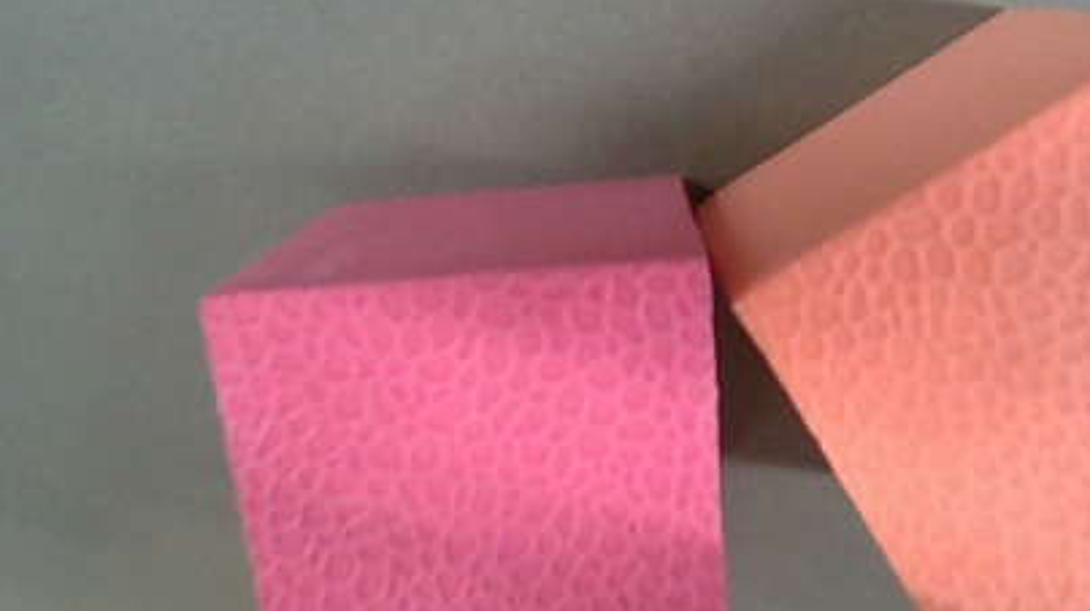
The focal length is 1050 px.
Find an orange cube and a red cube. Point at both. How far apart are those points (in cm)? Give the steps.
Orange cube: pixel (1058, 363), depth ≈ 12.0 cm
Red cube: pixel (490, 455), depth ≈ 12.6 cm
Offset in the image plane ≈ 6.7 cm
Depth offset = 12.6 - 12.0 = 0.6 cm
Total distance = √(offset in the image plane² + depth offset²) = √(6.7² + 0.6²) = 6.7 cm
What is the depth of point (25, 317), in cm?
19.0
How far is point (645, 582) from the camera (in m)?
0.130
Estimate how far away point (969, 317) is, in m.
0.119
